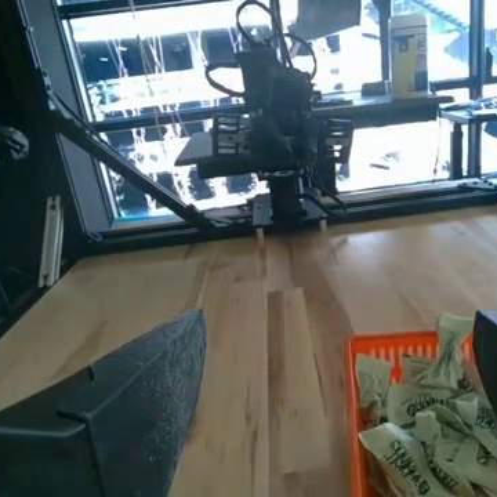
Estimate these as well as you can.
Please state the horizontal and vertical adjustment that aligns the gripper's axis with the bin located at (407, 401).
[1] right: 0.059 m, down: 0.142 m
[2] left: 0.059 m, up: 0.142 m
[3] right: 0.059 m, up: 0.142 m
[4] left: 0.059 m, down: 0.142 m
[1] right: 0.059 m, down: 0.142 m

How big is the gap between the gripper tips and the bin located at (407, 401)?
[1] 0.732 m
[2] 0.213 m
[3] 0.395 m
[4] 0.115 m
[2] 0.213 m

